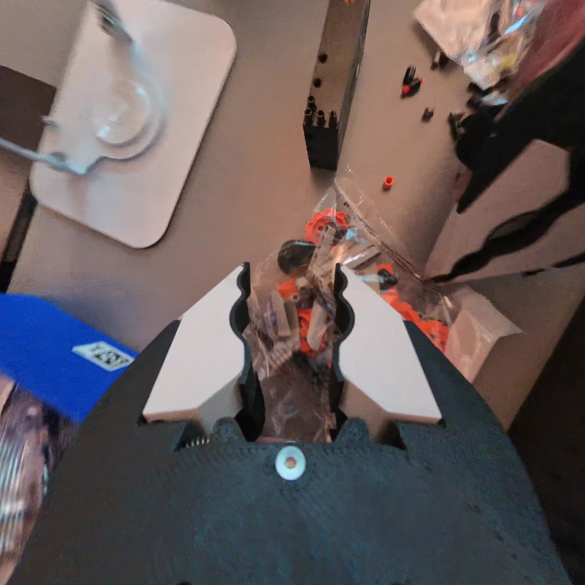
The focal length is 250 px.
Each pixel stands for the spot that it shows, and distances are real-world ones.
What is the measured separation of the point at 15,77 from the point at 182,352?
414 mm

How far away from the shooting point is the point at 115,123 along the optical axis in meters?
0.24

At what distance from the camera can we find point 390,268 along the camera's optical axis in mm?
193

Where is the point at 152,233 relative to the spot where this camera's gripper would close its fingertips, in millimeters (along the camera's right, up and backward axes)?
(-137, 42, -89)

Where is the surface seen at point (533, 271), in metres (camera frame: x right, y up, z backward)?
(0.184, 0.016, -0.187)

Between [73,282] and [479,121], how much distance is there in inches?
14.19

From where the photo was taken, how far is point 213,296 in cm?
10.5

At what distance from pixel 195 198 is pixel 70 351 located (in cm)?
16.7

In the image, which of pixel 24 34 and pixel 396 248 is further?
pixel 24 34

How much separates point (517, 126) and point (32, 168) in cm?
41.2

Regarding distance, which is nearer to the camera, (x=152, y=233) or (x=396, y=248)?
(x=396, y=248)

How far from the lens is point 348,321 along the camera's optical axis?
95 mm

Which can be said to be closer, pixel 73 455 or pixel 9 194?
pixel 73 455

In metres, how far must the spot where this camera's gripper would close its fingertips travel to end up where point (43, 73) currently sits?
0.36

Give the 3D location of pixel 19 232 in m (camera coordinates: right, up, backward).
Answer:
(-0.304, 0.067, -0.273)

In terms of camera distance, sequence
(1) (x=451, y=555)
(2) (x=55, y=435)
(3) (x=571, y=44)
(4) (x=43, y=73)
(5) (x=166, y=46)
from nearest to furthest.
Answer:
(1) (x=451, y=555) < (3) (x=571, y=44) < (2) (x=55, y=435) < (5) (x=166, y=46) < (4) (x=43, y=73)

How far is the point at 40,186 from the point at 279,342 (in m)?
0.30

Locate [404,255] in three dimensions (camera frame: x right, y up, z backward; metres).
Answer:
(0.095, 0.031, -0.207)

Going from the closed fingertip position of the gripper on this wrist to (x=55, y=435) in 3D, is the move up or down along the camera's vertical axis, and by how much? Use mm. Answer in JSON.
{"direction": "down", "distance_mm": 113}

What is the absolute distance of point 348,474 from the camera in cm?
4.7

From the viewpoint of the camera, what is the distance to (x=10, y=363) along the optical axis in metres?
0.15

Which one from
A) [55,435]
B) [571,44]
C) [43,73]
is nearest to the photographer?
[571,44]

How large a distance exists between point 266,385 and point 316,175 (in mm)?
184

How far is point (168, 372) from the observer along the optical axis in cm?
7.2

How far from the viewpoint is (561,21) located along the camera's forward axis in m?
0.10

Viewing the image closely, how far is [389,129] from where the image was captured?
8.19 inches

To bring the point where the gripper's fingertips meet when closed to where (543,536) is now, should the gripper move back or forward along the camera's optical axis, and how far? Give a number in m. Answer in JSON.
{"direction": "back", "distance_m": 0.108}
